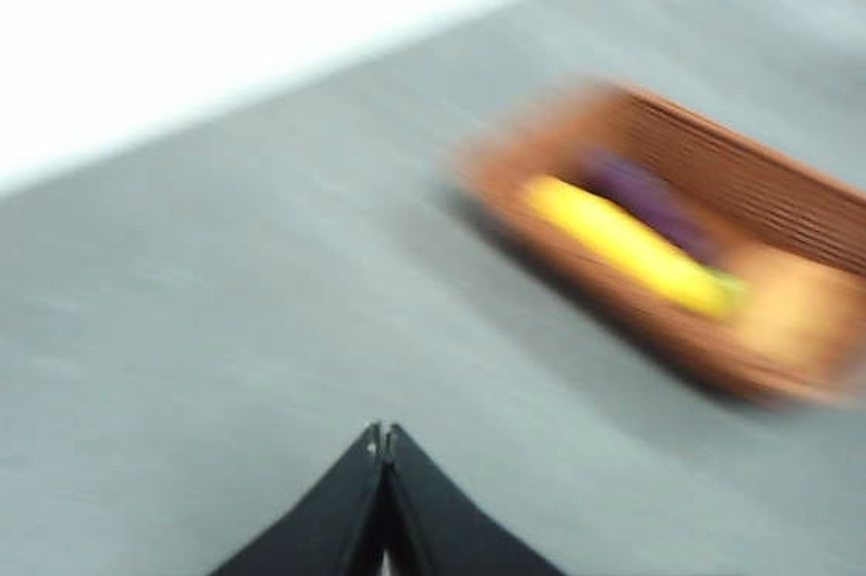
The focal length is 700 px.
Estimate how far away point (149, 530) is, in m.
0.41
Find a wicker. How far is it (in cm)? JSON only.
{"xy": [755, 200], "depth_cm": 52.6}
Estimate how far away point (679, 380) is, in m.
0.46
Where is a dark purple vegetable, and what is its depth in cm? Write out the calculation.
Location: (614, 177)
Opposite edges: (583, 157), (715, 243)
Size in the image = √((715 - 583)² + (243 - 157)²) = 158 px
Actual size ≈ 12.5 cm
Distance = focal length × actual size / size in the image = 700 × 12.5 / 158 = 55.4 cm
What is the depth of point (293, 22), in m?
0.75
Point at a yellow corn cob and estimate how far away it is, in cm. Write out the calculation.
Location: (591, 219)
Opposite edges: (535, 180), (727, 314)
Size in the image = √((727 - 535)² + (314 - 180)²) = 234 px
Actual size ≈ 17.6 cm
Distance = focal length × actual size / size in the image = 700 × 17.6 / 234 = 52.6 cm
